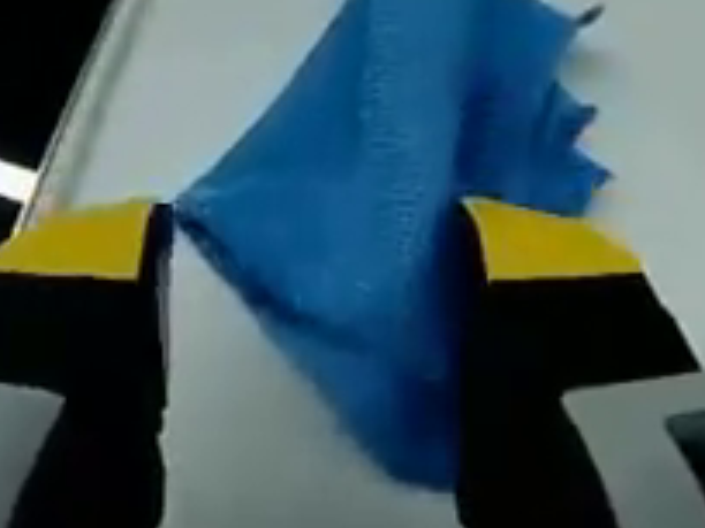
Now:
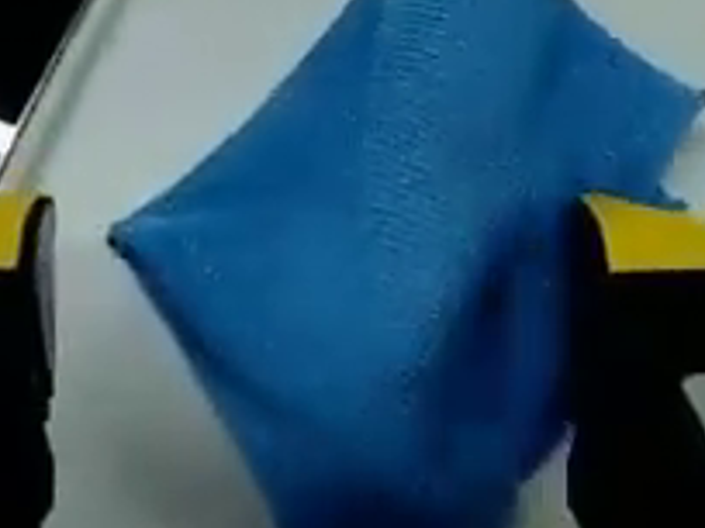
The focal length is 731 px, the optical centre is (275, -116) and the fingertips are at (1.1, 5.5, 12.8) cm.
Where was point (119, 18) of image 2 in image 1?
[145, 17]
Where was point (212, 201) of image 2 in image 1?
[260, 168]
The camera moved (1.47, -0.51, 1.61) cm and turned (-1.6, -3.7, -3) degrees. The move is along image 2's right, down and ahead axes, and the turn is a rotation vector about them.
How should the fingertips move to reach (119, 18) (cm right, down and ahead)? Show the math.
In image 1: (145, 17)
Lens distortion: small
Corrected for the turn = (145, 17) rotated by (1.6, 3.7, 3) degrees = (188, -11)
Disparity in x = 188 − 119 = 69 px
Pixels from centre = 188 − 275 = -87 px
Depth = (focal length × move right − pixels from centre × move ahead) / disparity = (731 × 1.47 − (-87) × 1.61) / 69 = (1074.57 − (-140.07)) / 69 = 1214.64 / 69 = 17.6 cm
Right of the camera = (x − centre x) × depth / focal length = (119 − 275) × 17.6 / 731 = -3.8 cm
Down from the camera = (y − centre y) × depth / focal length = (18 − (-116)) × 17.6 / 731 = 3.2 cm
From the fingertips = (right, down, depth) − fingertips = (-3.8, 3.2, 17.6) − (1.1, 5.5, 12.8) = (-4.9, -2.3, 4.8) cm
Between the fingers? no
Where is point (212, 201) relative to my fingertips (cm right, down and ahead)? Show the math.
In image 1: (260, 168)
Lens distortion: large, but it has little effect on this depth
Corrected for the turn = (260, 168) rotated by (1.6, 3.7, 3) degrees = (293, 145)
Disparity in x = 293 − 212 = 81 px
Pixels from centre = 293 − 275 = 18 px
Depth = (focal length × move right − pixels from centre × move ahead) / disparity = (731 × 1.47 − 18 × 1.61) / 81 = (1074.57 − 28.98) / 81 = 1045.59 / 81 = 12.9 cm
Right of the camera ≈ -1.2 cm
Down from the camera ≈ 6.0 cm
From the fingertips = (right, down, depth) − fingertips = (-1.2, 6.0, 12.9) − (1.1, 5.5, 12.8) = (-2.3, 0.5, 0.1) cm
Between the fingers? maybe
